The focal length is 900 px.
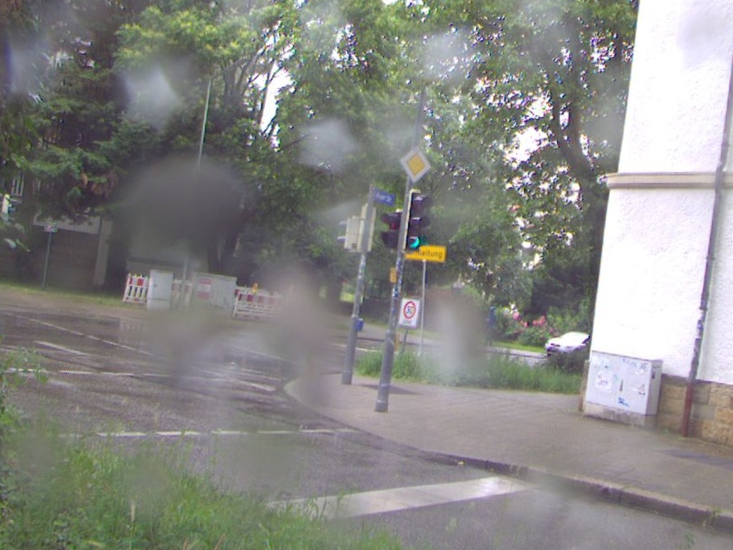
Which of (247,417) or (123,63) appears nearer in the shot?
(247,417)

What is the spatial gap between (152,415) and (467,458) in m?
3.51

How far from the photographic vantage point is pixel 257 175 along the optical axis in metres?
33.7

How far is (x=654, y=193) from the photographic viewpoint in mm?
14274

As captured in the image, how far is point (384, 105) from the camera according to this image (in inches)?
1442

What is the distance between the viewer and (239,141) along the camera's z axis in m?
35.5

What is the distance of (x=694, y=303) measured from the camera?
44.5 feet

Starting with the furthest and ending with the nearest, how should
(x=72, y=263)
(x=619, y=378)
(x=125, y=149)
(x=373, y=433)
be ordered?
(x=72, y=263) → (x=125, y=149) → (x=619, y=378) → (x=373, y=433)

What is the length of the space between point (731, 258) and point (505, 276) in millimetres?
50777

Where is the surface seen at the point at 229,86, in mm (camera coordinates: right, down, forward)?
(-6001, -7905, 39572)

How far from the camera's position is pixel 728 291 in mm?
13147

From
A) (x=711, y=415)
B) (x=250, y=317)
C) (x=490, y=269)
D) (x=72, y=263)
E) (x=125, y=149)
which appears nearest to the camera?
(x=711, y=415)

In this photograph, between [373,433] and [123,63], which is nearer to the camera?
[373,433]

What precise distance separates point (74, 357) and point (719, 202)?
10.2 meters

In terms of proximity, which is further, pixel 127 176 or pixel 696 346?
pixel 127 176

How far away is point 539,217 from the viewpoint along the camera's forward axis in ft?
81.6

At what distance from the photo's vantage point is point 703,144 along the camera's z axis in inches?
541

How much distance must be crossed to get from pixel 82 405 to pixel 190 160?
25498 mm

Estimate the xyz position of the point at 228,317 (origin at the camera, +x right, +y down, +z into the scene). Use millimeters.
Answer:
(-5177, 1532, 33927)

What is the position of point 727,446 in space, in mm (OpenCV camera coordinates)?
(5237, 2385, 12795)

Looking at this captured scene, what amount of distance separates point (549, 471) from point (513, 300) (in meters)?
54.3

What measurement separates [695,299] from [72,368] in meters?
9.33

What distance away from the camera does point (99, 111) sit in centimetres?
3340
